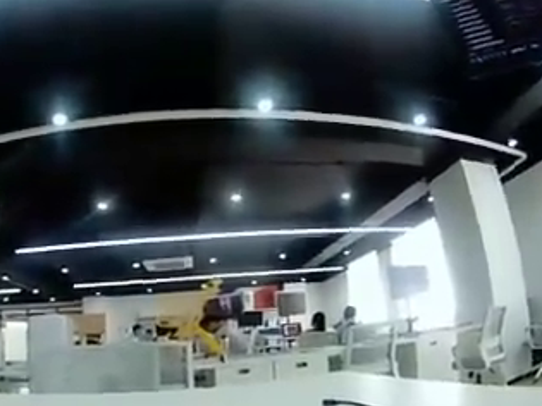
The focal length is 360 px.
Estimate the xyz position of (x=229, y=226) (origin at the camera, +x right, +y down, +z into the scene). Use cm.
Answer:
(-63.7, 36.0, 560.3)

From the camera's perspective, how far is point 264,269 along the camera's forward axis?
5800 mm

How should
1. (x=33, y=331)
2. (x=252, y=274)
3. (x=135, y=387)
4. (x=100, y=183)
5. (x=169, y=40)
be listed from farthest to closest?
(x=252, y=274) → (x=100, y=183) → (x=169, y=40) → (x=33, y=331) → (x=135, y=387)

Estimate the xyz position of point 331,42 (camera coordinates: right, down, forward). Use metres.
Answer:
(0.515, -1.254, 2.623)

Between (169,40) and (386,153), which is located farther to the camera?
(386,153)

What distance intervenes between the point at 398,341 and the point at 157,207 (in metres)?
3.413

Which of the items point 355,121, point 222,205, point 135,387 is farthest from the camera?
point 222,205

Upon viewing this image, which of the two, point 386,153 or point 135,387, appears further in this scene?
point 386,153

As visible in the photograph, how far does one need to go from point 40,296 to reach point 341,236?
5.039 meters

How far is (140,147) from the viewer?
3485mm

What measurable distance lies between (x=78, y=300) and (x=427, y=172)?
18.094ft

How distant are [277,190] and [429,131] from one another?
2.144 metres

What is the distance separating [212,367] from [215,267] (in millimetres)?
3431

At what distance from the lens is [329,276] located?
6.402m

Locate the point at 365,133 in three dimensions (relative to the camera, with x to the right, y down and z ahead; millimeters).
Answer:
(1026, -764, 3786)

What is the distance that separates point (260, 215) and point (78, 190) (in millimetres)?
2662

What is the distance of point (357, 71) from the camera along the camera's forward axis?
295.0 cm

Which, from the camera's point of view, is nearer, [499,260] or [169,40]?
[169,40]

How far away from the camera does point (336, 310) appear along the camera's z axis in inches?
239.97

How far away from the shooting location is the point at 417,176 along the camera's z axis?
4809 mm

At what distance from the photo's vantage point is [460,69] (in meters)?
2.893

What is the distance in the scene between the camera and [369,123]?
329.6 centimetres

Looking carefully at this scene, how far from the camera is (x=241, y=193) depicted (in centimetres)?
474.6
